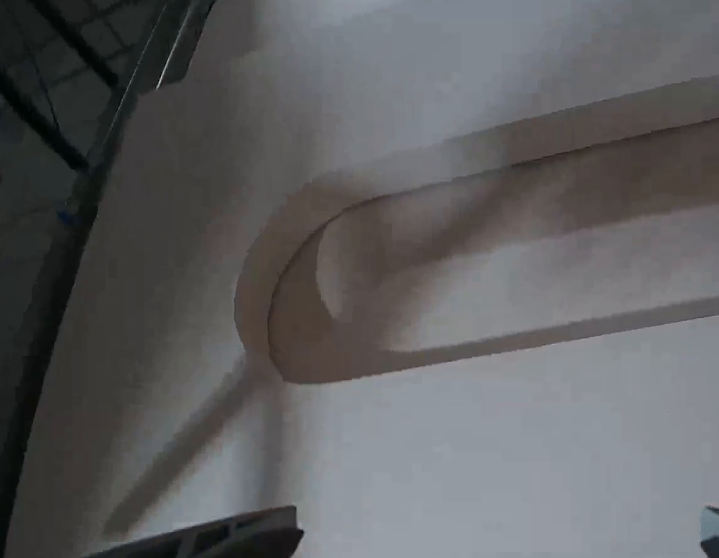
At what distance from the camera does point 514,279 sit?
179.3 centimetres

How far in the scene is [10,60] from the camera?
4.529m

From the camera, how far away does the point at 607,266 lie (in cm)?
166.8

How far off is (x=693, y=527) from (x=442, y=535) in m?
0.546

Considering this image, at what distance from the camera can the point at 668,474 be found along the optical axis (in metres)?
1.129

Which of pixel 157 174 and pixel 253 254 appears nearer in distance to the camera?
pixel 253 254

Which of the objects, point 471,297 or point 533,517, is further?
point 471,297

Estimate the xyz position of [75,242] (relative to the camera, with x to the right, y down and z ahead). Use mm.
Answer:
(-1155, -156, 2630)

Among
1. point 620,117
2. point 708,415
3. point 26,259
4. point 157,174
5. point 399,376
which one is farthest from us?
point 26,259

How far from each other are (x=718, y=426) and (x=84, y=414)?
1.890 meters

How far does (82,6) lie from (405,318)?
4412 mm

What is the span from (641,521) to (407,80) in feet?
5.518

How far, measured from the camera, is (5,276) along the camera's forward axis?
147.11 inches

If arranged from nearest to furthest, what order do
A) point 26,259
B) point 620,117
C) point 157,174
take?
point 620,117, point 157,174, point 26,259

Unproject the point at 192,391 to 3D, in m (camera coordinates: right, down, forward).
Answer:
(-0.504, 0.327, 1.876)

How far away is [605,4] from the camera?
1.973 metres

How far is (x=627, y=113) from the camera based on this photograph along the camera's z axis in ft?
5.836

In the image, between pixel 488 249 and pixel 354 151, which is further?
pixel 354 151

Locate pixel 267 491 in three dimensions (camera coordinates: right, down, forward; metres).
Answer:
(-0.250, 0.537, 1.568)

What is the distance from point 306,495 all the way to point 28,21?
434.5 centimetres

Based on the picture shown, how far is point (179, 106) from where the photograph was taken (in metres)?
2.821

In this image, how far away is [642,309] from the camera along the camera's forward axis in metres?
1.547

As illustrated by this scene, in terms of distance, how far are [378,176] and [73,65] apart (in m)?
3.221
